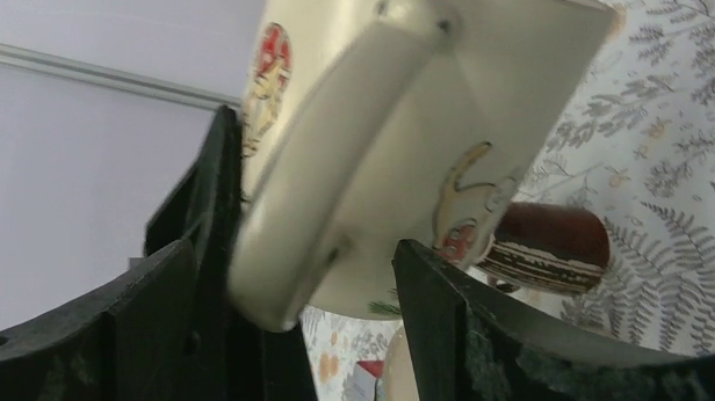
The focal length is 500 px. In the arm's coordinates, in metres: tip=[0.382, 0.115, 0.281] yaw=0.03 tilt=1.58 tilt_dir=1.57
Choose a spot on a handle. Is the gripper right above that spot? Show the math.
Handle: at (287, 250)
Going straight down, the gripper lands at: (343, 259)
Error right in the image ≈ 0.029 m, after correcting for the viewing angle (in raw pixels, the point is left of the landing spot)
Error up in the image ≈ -0.022 m
Image right, in the arm's axes = (cos(yaw), sin(yaw)) = (cos(0.03), sin(0.03)) = (1.000, 0.030)
Image up, in the arm's axes = (-sin(yaw), cos(yaw)) = (-0.030, 1.000)
Move = error right * image right + error up * image up = 0.029 * (1.000, 0.030) + (-0.022) * (-0.030, 1.000) = (0.030, -0.021) m
New position = tip + move = (0.382, 0.115) + (0.030, -0.021) = (0.412, 0.094) m
Distance to move = sqrt(0.030^2 + (-0.021)^2) = 0.037 m
Lined up (within 0.02 m)? 0.037 >= 0.02, so no
